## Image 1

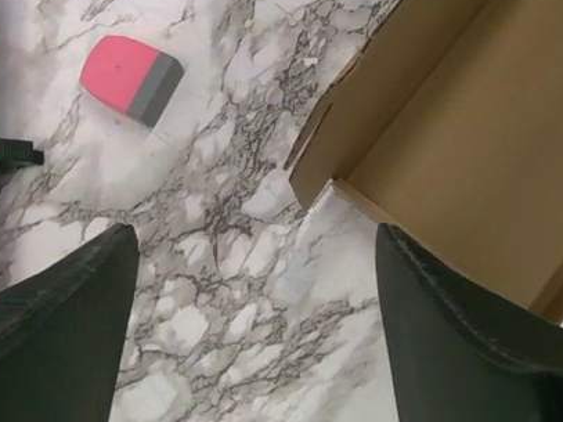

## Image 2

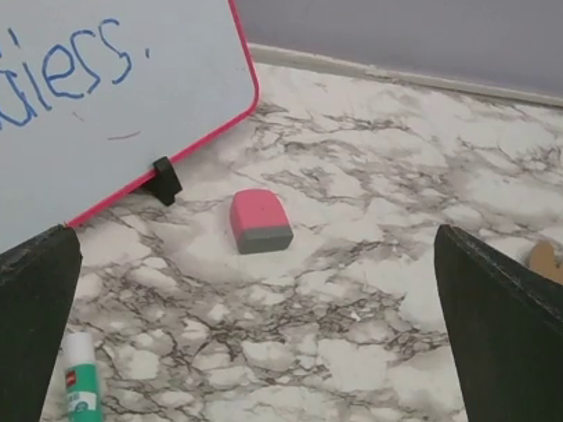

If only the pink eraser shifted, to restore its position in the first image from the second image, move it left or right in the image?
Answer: left
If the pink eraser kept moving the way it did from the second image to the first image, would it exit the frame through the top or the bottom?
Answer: the top
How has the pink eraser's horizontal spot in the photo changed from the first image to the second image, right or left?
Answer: right
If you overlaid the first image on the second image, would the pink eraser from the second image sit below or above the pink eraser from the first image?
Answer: below
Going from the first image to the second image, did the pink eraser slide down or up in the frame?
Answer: down
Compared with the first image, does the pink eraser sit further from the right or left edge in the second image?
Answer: left
